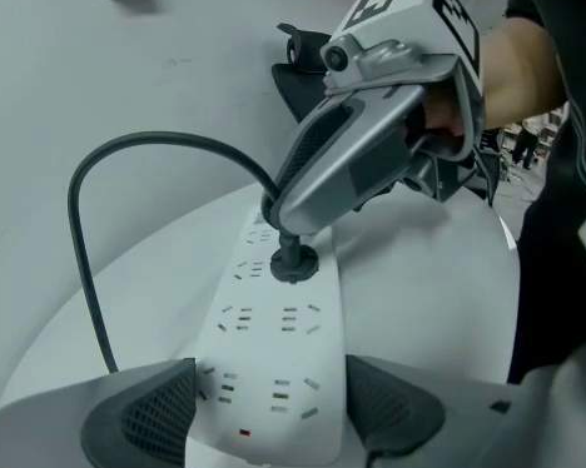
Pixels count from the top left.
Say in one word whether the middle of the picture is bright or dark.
Bright
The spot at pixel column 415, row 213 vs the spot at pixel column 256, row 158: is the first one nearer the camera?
Yes.
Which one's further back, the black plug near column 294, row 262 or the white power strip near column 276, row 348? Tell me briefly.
The black plug.
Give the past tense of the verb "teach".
It is "taught".
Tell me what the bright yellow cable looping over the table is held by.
The looping cable is black, not yellow, and it is held by a grey gripper.
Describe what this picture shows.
A grey hand-held gripper holds a black plug at a white power strip on a white table, with another gripper's jaws on either side of the strip in the foreground.
